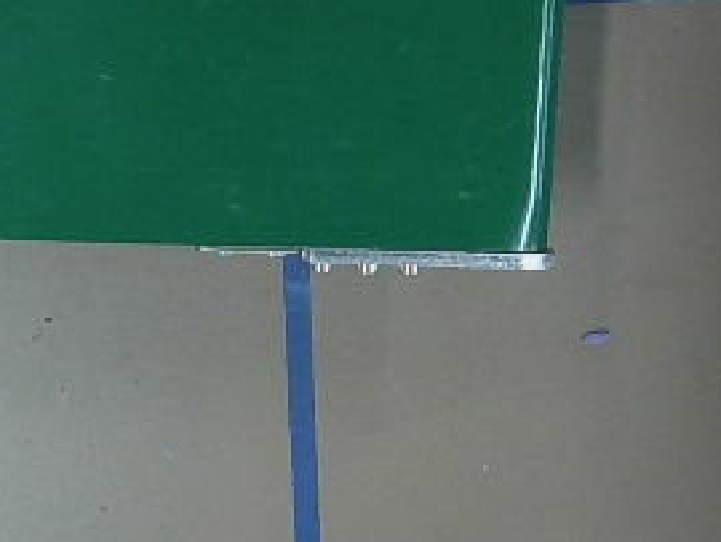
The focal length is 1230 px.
[request] the depth at point (1, 535)?
A) 27.2 centimeters B) 46.5 centimeters
[reply] B)
[request] Out of point (260, 105) and point (628, 140), which one is the farther away?
A) point (628, 140) B) point (260, 105)
[reply] A)
[request] Depth to point (225, 97), please.
A) 65.8 centimeters B) 37.4 centimeters
[reply] B)
[request] From point (1, 535), how far is point (628, 140)?
A) 27.9 centimeters B) 49.5 centimeters
[reply] A)
[request] From where this photo was taken, how far away is point (150, 126)?
A) 37.3 centimeters B) 75.1 centimeters
[reply] A)
[request] Point (41, 188) — depth?
A) 37.1 centimeters B) 20.4 centimeters
[reply] A)
